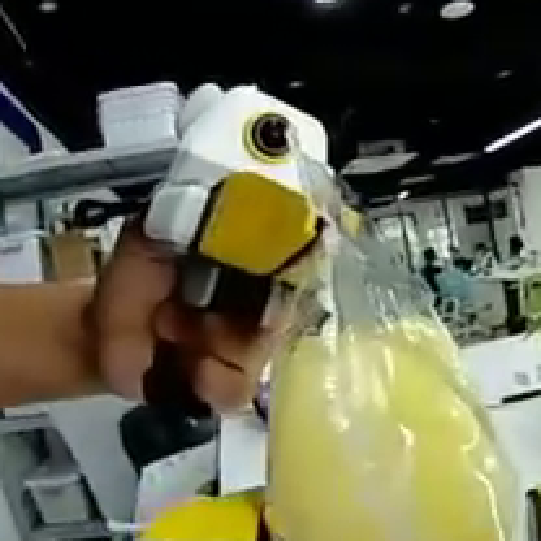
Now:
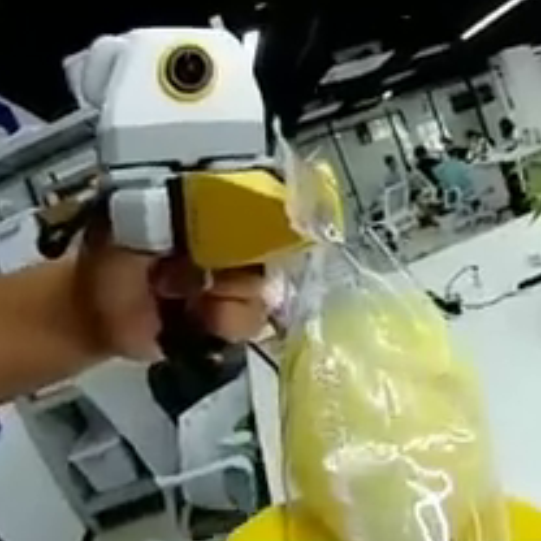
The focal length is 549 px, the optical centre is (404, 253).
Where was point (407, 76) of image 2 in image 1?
[425, 180]
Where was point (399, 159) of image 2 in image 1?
[404, 261]
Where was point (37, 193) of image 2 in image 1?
[45, 218]
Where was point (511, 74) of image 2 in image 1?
[527, 192]
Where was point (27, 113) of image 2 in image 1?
[53, 137]
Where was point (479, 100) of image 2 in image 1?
[493, 214]
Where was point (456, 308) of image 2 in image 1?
hidden
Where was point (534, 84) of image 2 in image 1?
out of view
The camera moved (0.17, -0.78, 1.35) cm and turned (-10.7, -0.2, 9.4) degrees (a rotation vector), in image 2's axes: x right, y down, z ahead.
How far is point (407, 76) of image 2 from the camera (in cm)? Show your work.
Same point in image 1: (425, 180)
Lens distortion: too large to triangulate
Depth ≈ 575.6 cm
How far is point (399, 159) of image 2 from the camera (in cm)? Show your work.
Same point in image 1: (404, 261)
Lens distortion: small
Corrected for the turn = (404, 261) rotated by (10.7, 0.2, -9.4) degrees = (399, 158)
Parallax in y = 158 - 159 = -1 px, too small to triangulate
Depth ≈ 580.0 cm
